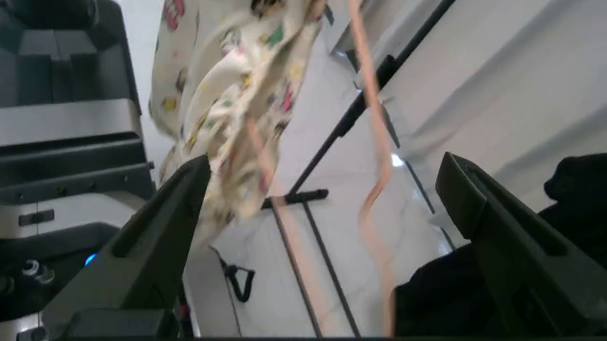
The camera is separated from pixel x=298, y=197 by 1.31 m.
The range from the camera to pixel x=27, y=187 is 0.32 m.
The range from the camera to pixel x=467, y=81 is 1.36 m.
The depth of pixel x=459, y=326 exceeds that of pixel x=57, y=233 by 0.27 m.
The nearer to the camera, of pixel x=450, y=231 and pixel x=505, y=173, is pixel x=505, y=173.
